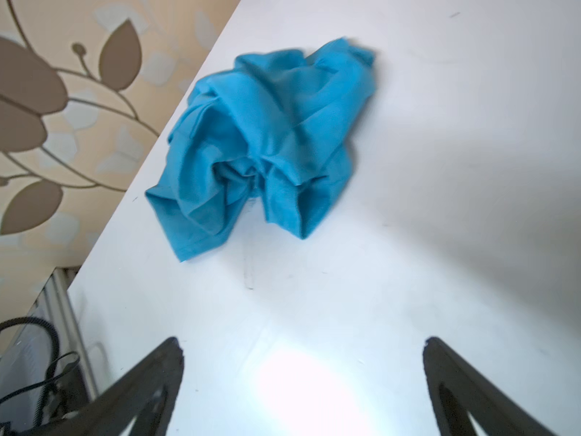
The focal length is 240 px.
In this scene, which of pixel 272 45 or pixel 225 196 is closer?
pixel 225 196

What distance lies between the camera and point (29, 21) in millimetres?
362

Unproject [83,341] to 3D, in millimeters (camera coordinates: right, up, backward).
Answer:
(-326, -182, -406)

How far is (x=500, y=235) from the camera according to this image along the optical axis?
18.4cm

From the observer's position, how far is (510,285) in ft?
0.571

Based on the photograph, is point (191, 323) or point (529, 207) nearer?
point (529, 207)

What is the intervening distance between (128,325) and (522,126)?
506 mm

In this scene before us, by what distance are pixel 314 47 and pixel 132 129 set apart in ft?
1.325

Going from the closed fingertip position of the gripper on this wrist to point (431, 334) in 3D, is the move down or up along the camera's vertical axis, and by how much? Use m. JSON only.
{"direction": "down", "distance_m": 0.038}

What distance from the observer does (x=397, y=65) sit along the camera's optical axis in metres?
0.265

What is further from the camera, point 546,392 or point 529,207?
point 529,207

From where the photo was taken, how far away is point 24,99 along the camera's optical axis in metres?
0.394

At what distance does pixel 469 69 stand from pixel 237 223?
0.965ft

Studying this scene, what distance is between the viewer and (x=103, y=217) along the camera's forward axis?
55.3cm

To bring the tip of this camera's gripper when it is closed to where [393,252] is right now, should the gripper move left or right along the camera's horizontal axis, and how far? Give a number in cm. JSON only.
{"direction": "right", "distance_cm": 9.1}

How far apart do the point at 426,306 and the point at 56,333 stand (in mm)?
552

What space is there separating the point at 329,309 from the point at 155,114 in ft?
1.726

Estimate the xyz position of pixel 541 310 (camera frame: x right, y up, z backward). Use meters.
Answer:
(0.174, -0.060, -0.163)

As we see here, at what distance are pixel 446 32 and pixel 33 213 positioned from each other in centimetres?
69.7

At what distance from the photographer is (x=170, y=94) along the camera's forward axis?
0.533 meters

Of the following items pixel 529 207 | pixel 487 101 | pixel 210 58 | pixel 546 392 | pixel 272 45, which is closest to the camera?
pixel 546 392

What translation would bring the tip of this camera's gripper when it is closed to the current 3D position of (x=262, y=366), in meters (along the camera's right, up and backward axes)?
(-0.031, -0.091, -0.155)

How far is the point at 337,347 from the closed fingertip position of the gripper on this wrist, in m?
0.145

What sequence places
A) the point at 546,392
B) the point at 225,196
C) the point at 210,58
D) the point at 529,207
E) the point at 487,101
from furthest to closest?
the point at 210,58
the point at 225,196
the point at 487,101
the point at 529,207
the point at 546,392

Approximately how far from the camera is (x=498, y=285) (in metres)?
0.177

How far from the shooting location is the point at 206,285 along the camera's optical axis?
12.36 inches

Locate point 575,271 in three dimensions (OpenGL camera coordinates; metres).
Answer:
(0.195, -0.034, -0.159)
